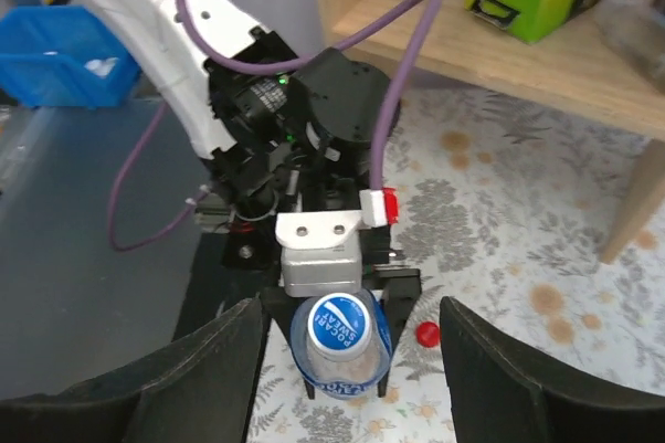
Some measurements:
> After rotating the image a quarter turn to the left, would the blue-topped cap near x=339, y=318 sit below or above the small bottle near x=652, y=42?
below
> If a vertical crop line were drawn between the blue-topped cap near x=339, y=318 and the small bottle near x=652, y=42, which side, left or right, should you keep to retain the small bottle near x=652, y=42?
right
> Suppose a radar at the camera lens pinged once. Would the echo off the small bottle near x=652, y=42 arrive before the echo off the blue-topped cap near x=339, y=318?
no
